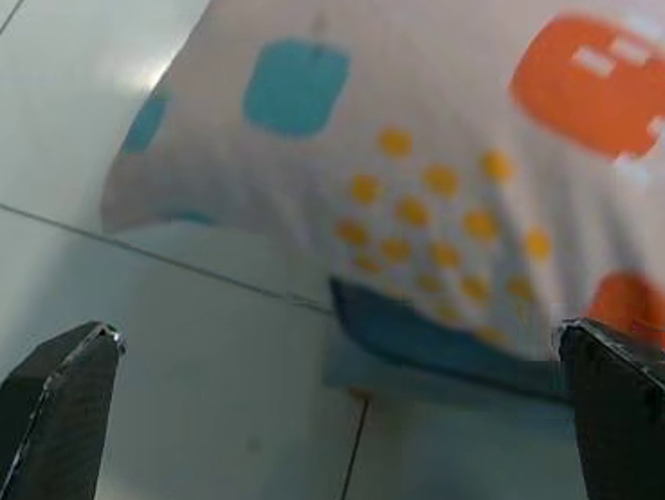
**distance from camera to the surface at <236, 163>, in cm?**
Looks like 38 cm.

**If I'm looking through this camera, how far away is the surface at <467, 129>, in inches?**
I'd estimate 14 in.

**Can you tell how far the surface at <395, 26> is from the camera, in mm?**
The camera is 367 mm from the surface at <395, 26>.

